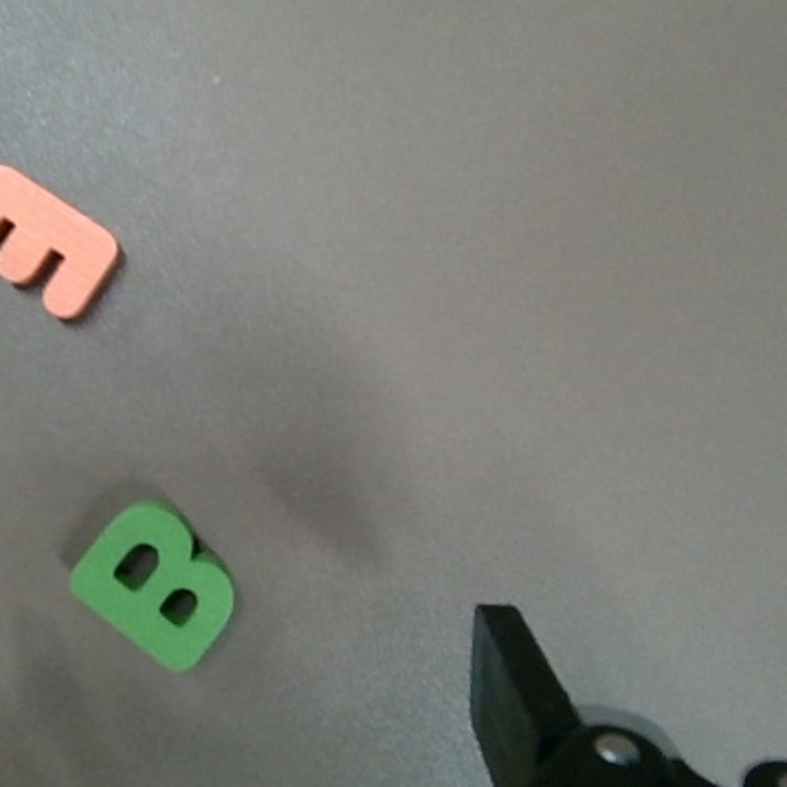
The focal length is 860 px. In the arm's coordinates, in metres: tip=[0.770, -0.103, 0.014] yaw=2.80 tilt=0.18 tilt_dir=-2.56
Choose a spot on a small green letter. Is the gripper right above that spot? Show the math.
Small green letter: at (170, 610)
Where the gripper would land: (221, 628)
Error right in the image ≈ -0.011 m
Error up in the image ≈ 0.004 m
Image right, in the arm's axes = (cos(yaw), sin(yaw)) = (cos(2.80), sin(2.80)) = (-0.942, 0.335)
Image up, in the arm's axes = (-sin(yaw), cos(yaw)) = (-0.335, -0.942)
Move = error right · image right + error up · image up = -0.011 · (-0.942, 0.335) + 0.004 · (-0.335, -0.942) = (0.009, -0.007) m
Target = tip + move = (0.770, -0.103) + (0.009, -0.007) = (0.779, -0.110) m
Length of the move = √(0.009² + (-0.007)²) = 0.011 m
Lined up (within 0.02 m)? 0.011 < 0.02, so yes
